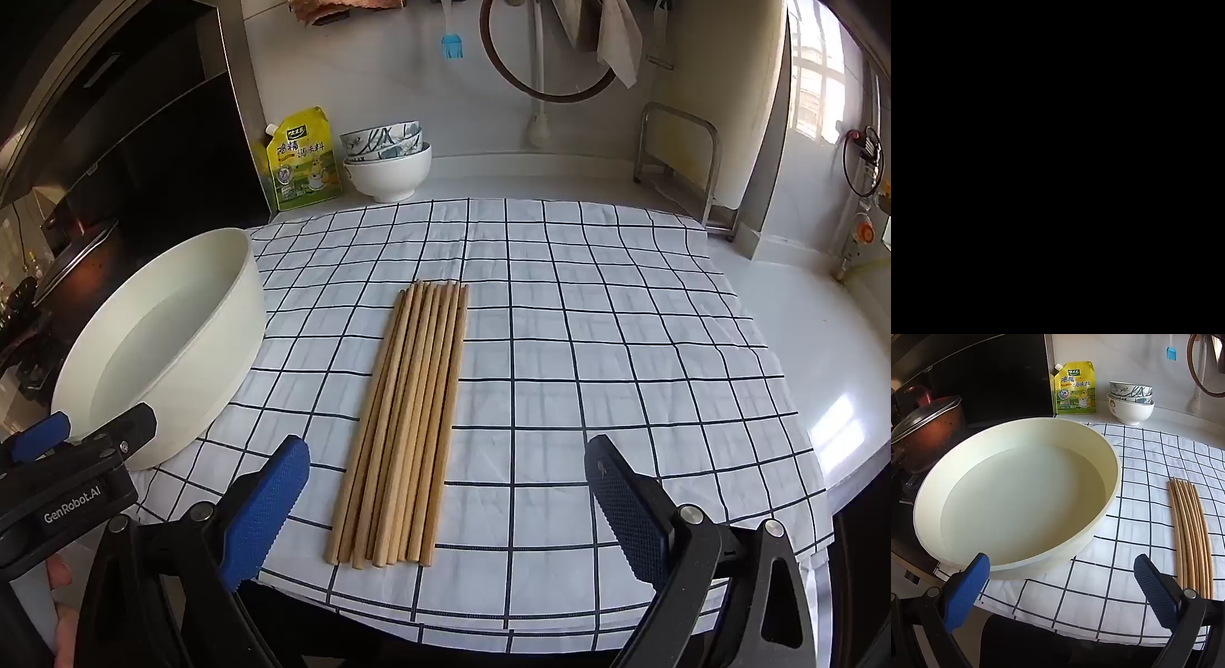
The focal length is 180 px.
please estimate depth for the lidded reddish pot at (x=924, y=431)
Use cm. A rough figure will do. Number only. 23
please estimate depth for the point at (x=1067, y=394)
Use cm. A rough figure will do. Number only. 47
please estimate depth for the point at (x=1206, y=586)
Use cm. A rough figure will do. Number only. 15
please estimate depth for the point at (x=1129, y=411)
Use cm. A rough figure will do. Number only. 39
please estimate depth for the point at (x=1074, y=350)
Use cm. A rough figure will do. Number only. 39
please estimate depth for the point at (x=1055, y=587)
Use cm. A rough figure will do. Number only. 18
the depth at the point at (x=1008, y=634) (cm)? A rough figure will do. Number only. 15
